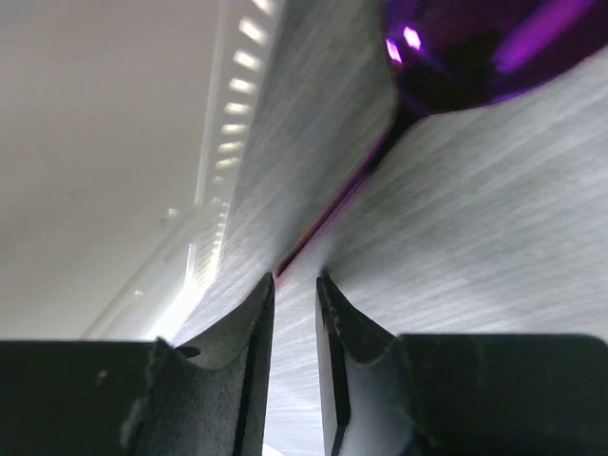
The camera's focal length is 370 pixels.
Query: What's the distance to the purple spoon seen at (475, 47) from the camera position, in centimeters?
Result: approx. 6.8 cm
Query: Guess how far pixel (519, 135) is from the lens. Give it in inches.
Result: approx. 3.0 in
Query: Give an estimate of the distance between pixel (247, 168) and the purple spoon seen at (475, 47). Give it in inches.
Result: approx. 2.8 in
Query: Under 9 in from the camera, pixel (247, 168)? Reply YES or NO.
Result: YES
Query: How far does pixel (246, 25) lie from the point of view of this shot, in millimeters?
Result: approx. 78 mm
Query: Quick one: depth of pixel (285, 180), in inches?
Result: approx. 4.5 in
